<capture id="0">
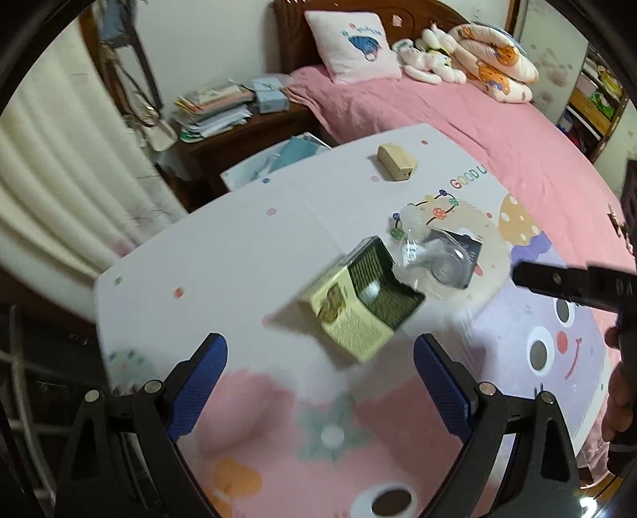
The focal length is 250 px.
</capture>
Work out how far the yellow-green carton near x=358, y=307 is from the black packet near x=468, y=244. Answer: 16.1 cm
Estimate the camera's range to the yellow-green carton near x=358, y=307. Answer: 22.5 cm
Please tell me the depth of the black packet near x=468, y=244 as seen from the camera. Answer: 25.6 cm
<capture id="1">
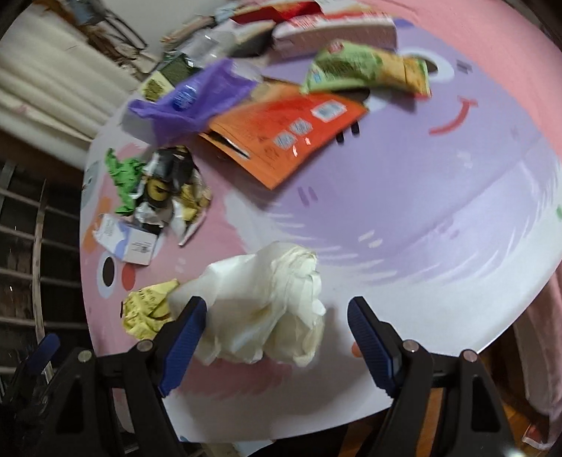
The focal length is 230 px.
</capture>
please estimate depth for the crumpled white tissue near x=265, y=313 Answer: 10.5 cm
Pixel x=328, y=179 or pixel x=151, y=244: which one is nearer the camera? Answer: pixel x=328, y=179
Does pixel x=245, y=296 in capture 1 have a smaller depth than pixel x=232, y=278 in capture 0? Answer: yes
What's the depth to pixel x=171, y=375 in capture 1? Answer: 6.4 cm
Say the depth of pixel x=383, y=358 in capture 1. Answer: 6.8 cm
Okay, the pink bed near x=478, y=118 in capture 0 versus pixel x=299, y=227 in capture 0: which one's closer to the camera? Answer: pixel x=299, y=227 in capture 0
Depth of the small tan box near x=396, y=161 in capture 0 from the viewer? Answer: 30.4 cm
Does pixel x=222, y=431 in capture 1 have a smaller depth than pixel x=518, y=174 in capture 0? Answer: yes
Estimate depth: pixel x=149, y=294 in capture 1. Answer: 15.4 cm
